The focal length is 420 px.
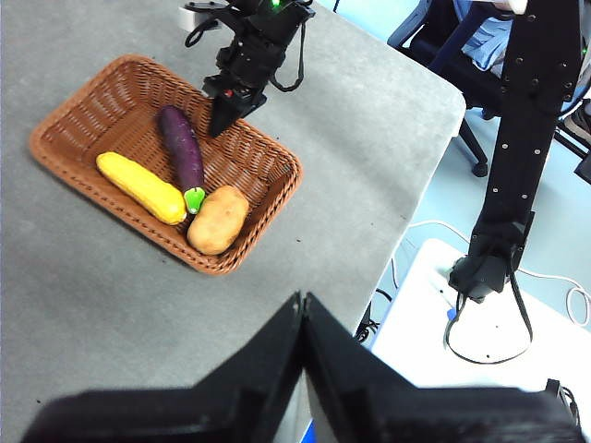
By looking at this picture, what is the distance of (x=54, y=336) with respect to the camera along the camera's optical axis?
18.05 inches

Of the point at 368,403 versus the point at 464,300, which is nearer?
the point at 368,403

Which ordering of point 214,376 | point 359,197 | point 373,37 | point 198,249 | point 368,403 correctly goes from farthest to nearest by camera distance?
point 373,37
point 359,197
point 198,249
point 214,376
point 368,403

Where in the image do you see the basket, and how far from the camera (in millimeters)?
(275, 199), 548 millimeters

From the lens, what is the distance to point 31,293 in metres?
0.475

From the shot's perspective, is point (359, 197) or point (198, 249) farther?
point (359, 197)

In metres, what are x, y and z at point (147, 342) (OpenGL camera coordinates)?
(-0.176, -0.138, -0.479)

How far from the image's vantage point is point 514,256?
0.525 meters

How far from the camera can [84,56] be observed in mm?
658

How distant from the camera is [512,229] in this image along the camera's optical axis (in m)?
0.507

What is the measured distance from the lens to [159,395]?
0.056 meters

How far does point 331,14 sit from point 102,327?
738 mm

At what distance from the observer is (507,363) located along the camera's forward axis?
1.897 feet

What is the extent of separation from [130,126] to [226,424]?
624 millimetres

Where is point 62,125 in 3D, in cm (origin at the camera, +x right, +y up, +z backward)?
(-29.9, 12.1, -52.6)

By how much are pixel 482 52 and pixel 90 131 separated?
1.342 meters

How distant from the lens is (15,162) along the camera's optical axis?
54.4cm

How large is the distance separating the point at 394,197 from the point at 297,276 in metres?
0.223
